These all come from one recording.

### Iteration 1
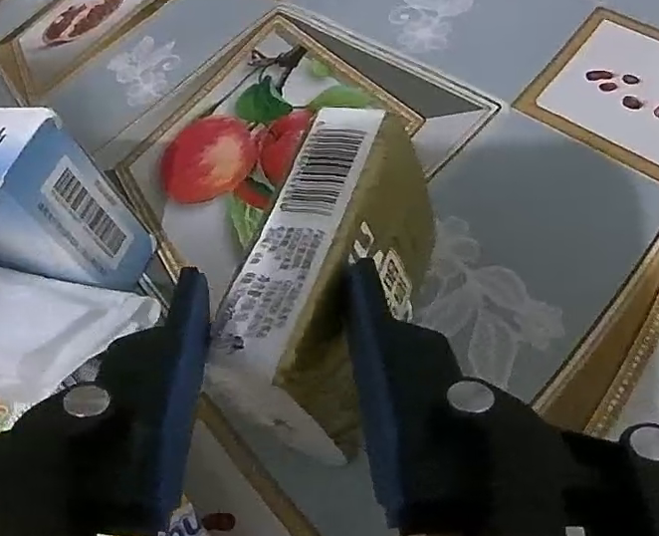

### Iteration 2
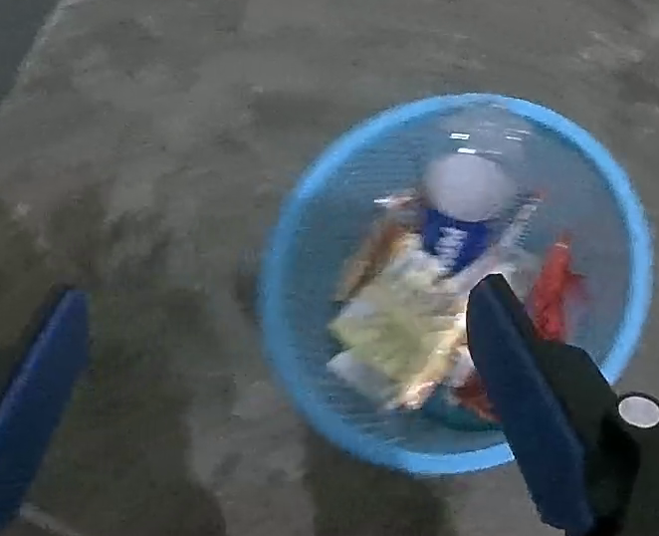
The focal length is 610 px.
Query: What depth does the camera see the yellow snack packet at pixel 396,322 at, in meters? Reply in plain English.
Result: The distance from the camera to the yellow snack packet at pixel 396,322 is 0.426 metres.
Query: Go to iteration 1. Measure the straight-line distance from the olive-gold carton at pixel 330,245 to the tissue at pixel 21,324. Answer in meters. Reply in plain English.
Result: The real-world distance between the olive-gold carton at pixel 330,245 and the tissue at pixel 21,324 is approximately 0.118 metres.
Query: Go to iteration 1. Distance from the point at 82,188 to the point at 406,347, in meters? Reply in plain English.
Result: Straight-line distance, the point at 406,347 to the point at 82,188: 0.124 metres.
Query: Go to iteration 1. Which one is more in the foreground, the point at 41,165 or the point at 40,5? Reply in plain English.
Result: Looking at the point at 41,165 and the point at 40,5, the camera sits closer to the point at 41,165.
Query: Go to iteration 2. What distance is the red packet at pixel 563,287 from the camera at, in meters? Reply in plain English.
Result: The depth of the red packet at pixel 563,287 is 0.442 metres.
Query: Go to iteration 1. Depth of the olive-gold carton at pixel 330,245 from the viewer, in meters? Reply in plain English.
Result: Seen from the camera, the olive-gold carton at pixel 330,245 lies at a depth of 0.125 metres.
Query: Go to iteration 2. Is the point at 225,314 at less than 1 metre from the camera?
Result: yes
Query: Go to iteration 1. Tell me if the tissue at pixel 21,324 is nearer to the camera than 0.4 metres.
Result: yes
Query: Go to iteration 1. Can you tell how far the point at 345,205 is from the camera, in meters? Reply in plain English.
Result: The image puts the point at 345,205 at a depth of 0.130 metres.
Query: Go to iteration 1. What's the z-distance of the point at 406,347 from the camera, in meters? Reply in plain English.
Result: Along the camera's viewing axis, the point at 406,347 is 0.099 metres out.
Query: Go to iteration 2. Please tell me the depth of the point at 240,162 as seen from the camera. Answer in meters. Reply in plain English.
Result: The camera is separated from the point at 240,162 by 0.746 metres.
